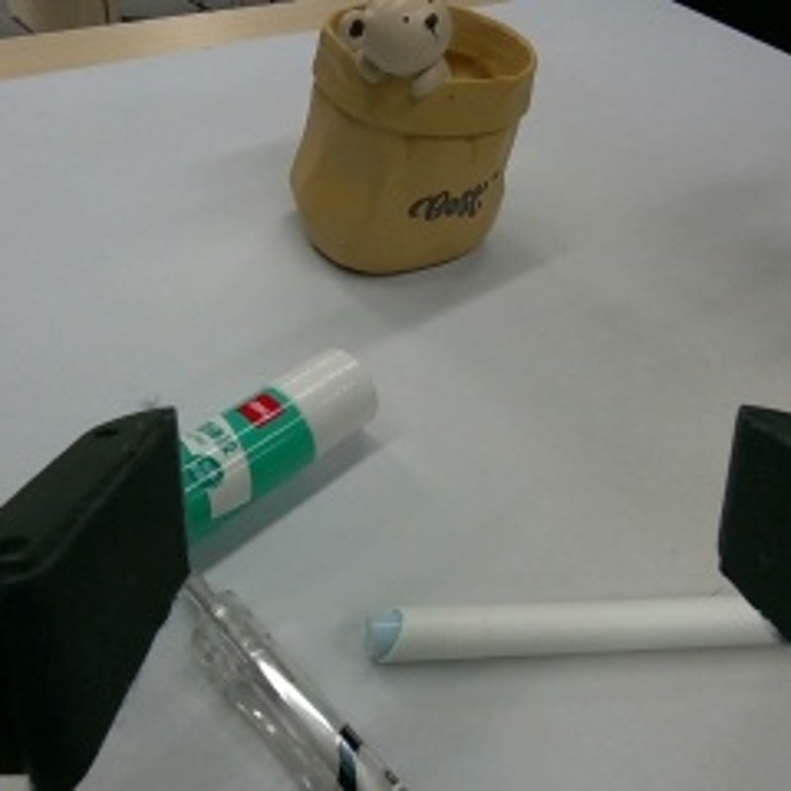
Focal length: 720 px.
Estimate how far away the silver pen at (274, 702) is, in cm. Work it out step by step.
Real size ~ 1.6 cm
Opposite edges: (250, 724), (302, 678)
Size in pixels = sqrt((302 - 250)**2 + (724 - 678)**2) = 69 px
Depth = focal length * real size / size in pixels = 720 * 1.6 / 69 = 16.7 cm
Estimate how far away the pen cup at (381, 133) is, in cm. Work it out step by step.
Real size ~ 7.3 cm
Opposite edges: (309, 119), (506, 159)
Size in pixels = sqrt((506 - 309)**2 + (159 - 119)**2) = 201 px
Depth = focal length * real size / size in pixels = 720 * 7.3 / 201 = 26.1 cm
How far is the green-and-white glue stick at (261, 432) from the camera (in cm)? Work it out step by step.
Real size ~ 2.4 cm
Opposite edges: (241, 403), (292, 476)
Size in pixels = sqrt((292 - 241)**2 + (476 - 403)**2) = 89 px
Depth = focal length * real size / size in pixels = 720 * 2.4 / 89 = 19.4 cm
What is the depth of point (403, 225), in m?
0.26
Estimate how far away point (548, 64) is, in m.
0.46
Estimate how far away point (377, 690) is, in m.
0.17
